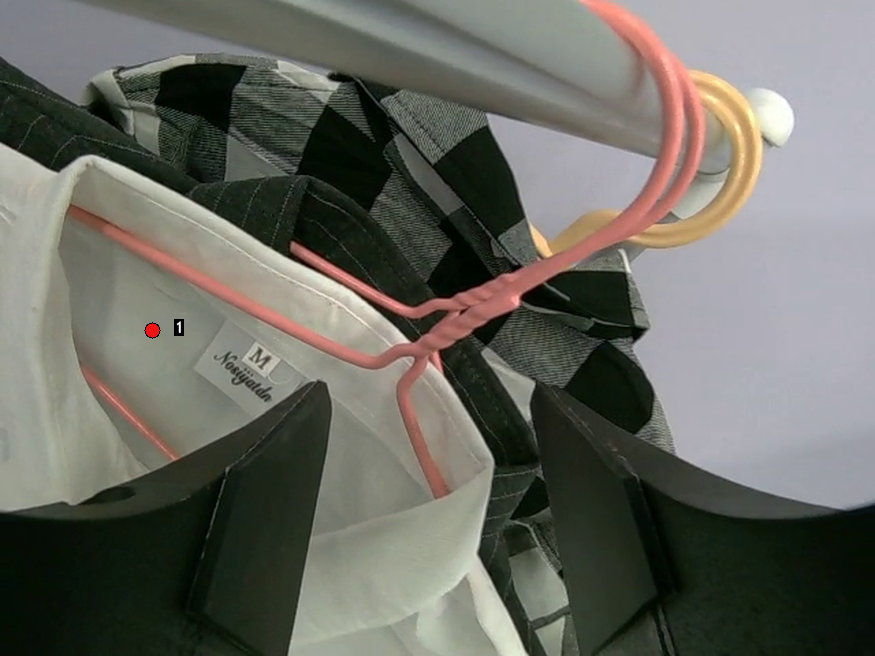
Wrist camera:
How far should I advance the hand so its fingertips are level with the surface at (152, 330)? 4.4 cm forward.
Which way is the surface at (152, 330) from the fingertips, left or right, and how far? Around 10.4 cm left.
